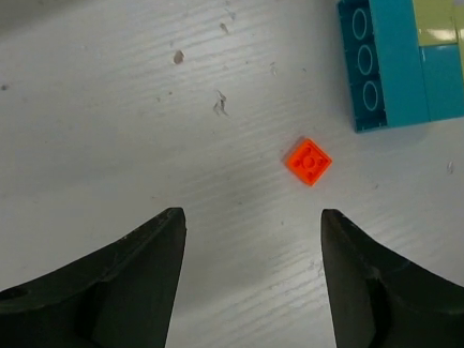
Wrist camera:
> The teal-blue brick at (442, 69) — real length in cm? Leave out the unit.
3.0
